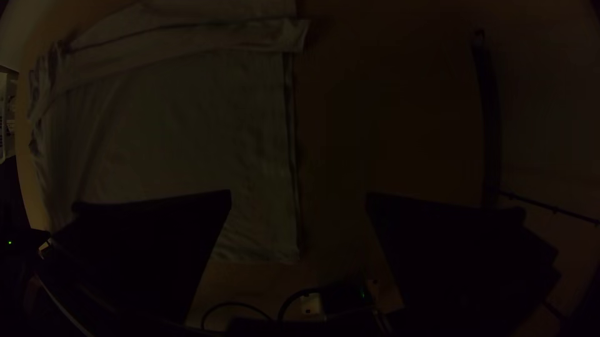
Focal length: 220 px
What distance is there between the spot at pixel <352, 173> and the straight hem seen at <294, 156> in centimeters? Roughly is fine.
7 centimetres
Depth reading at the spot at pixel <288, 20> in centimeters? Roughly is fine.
21 centimetres
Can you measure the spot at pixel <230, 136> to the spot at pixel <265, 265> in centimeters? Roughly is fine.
17 centimetres
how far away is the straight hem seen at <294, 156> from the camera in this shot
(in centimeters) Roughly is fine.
23 centimetres
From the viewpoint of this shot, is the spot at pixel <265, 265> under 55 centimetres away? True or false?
true
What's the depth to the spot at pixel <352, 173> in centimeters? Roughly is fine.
24 centimetres
